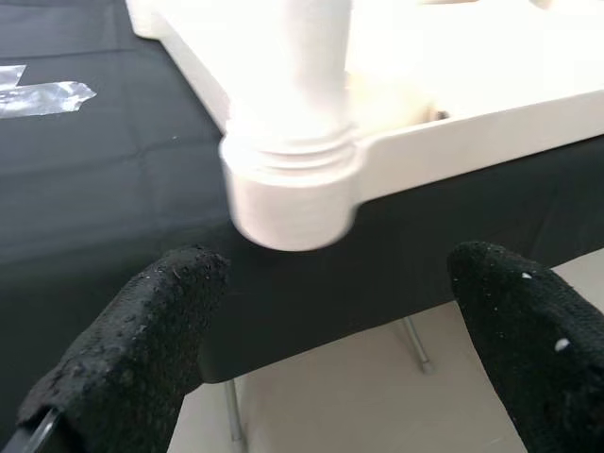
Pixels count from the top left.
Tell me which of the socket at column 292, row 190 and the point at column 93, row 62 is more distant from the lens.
The point at column 93, row 62
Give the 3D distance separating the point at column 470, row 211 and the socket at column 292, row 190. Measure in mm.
122 millimeters
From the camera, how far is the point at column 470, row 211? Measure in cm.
21.8 centimeters
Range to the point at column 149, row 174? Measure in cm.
18.8 centimeters
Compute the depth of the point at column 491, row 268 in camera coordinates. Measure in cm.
8.2 centimeters
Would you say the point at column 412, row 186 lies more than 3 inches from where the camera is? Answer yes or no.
Yes
